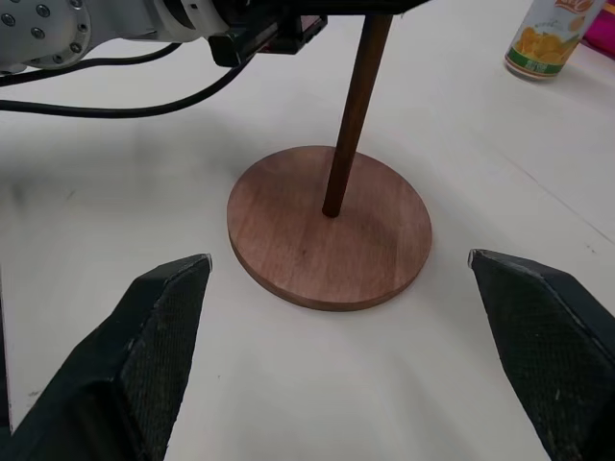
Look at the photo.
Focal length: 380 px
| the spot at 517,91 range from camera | 41 centimetres |
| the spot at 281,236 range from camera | 24 centimetres |
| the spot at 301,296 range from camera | 22 centimetres |
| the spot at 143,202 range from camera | 27 centimetres |
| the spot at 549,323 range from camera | 7 centimetres |
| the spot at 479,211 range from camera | 29 centimetres |
